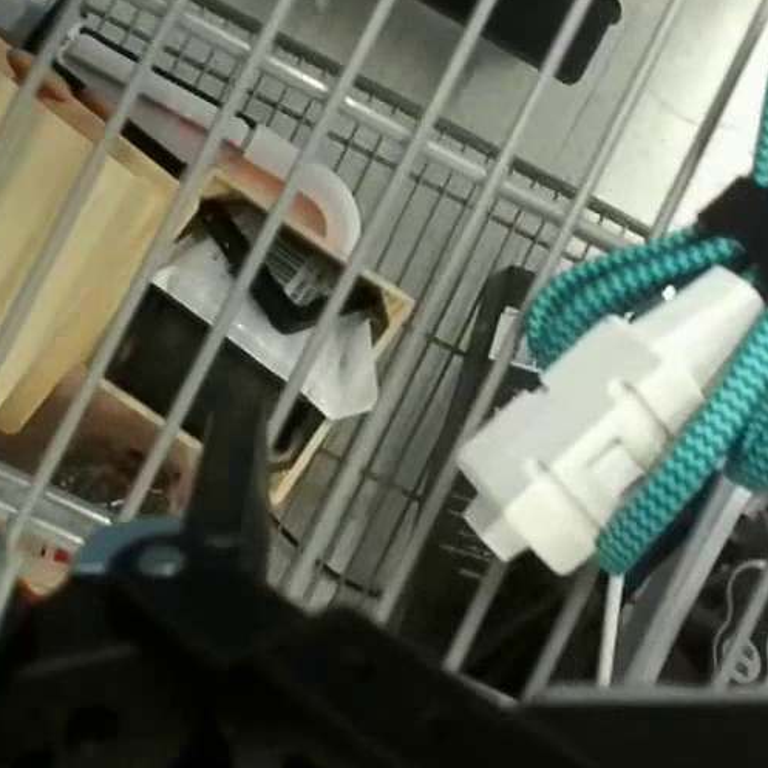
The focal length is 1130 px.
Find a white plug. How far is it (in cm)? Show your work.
Location: (572, 442)
Edges: (485, 542), (747, 281)
Size in the image = sqrt((747 - 485)^2 + (542 - 281)^2) = 370 px
Actual size ≈ 7.6 cm
Depth = focal length * actual size / size in the image = 1130 * 7.6 / 370 = 23.2 cm
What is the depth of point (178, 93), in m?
0.688
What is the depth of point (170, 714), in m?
0.115
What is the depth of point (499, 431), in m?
0.240
